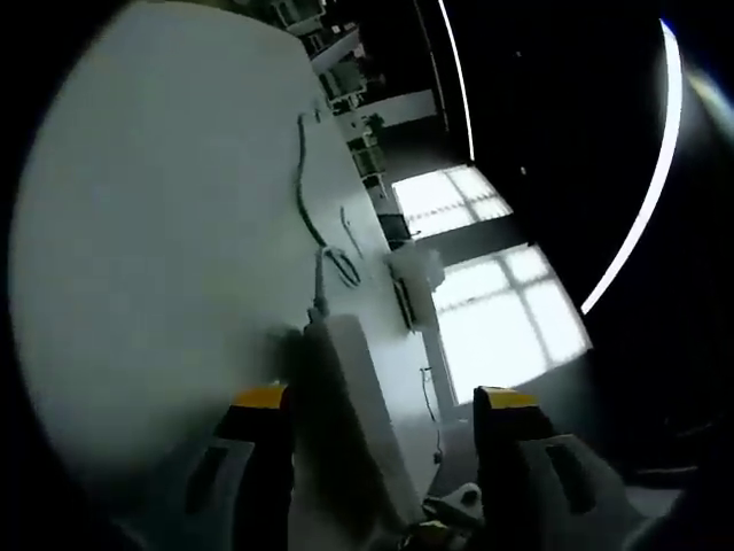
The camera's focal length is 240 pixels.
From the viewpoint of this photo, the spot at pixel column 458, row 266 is 3.14 m away.
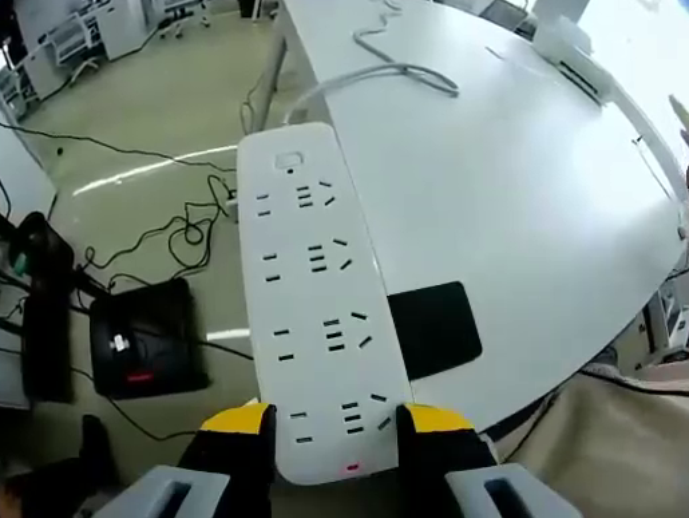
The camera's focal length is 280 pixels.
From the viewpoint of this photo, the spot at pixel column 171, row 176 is 1.07 m away.
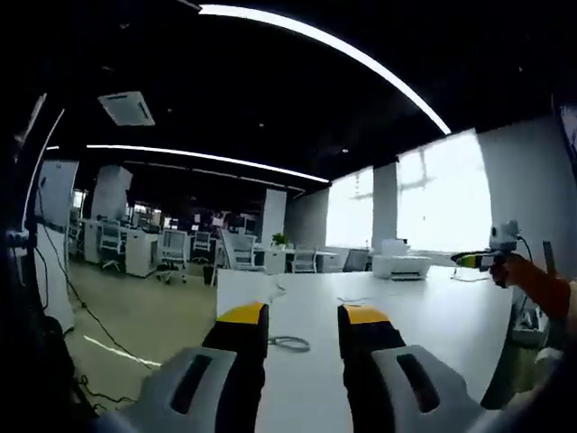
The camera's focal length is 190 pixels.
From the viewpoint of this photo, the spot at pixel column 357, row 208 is 4.15 m away.
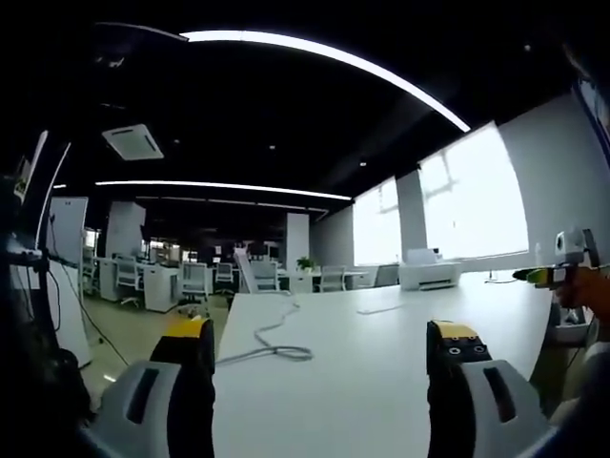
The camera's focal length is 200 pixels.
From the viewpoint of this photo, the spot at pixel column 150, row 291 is 2.30 m away.
